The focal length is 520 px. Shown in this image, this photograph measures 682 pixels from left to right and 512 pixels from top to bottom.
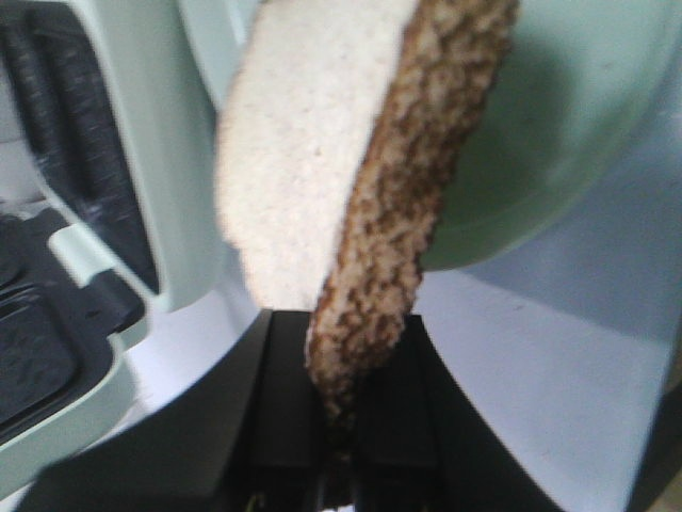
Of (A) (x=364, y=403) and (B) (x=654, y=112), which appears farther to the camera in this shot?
(B) (x=654, y=112)

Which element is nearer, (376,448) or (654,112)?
(376,448)

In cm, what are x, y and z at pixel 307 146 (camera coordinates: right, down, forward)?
(-0.8, -2.0, 12.3)

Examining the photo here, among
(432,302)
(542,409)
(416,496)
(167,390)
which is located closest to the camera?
(416,496)

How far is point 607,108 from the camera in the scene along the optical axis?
112 mm

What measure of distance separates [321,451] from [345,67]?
7.3 cm

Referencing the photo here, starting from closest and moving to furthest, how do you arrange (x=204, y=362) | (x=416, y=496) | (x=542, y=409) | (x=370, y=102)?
(x=416, y=496)
(x=370, y=102)
(x=542, y=409)
(x=204, y=362)

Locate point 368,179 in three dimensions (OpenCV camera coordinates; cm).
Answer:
(0.4, -0.8, 7.5)

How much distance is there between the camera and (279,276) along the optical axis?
13.6 cm

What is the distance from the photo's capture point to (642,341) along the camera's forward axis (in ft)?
0.437

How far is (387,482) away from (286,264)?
70 mm

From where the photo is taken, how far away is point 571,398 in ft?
0.514

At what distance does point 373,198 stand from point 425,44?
2.2cm

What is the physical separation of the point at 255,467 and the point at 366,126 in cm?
6.4

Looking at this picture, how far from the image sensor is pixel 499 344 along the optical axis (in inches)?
6.78

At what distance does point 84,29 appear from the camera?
198 mm

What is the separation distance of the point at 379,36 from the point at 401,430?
0.068m

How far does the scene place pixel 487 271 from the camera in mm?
165

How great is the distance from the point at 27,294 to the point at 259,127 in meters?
0.243

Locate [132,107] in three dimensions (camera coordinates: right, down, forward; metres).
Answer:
(-0.083, -0.050, 0.208)

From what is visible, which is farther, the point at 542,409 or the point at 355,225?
the point at 542,409

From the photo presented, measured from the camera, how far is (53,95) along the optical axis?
0.295m

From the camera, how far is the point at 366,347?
83mm
